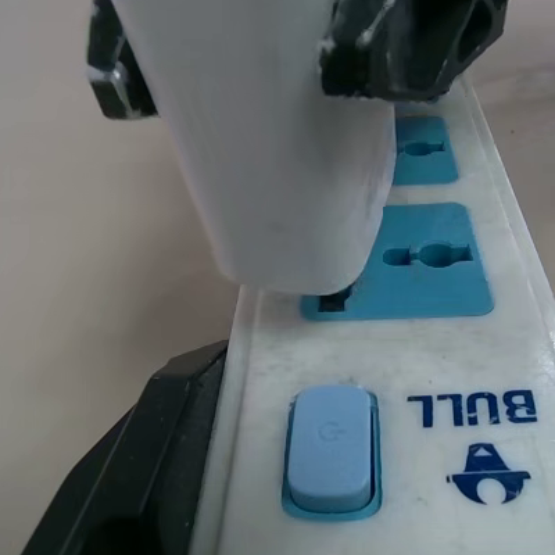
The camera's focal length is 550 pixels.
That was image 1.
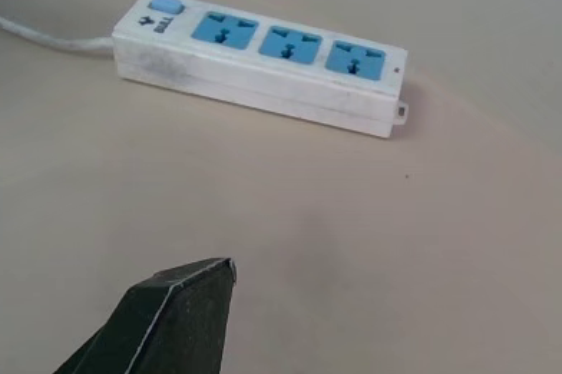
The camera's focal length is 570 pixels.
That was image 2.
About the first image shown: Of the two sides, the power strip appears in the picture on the right.
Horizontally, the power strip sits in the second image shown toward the left.
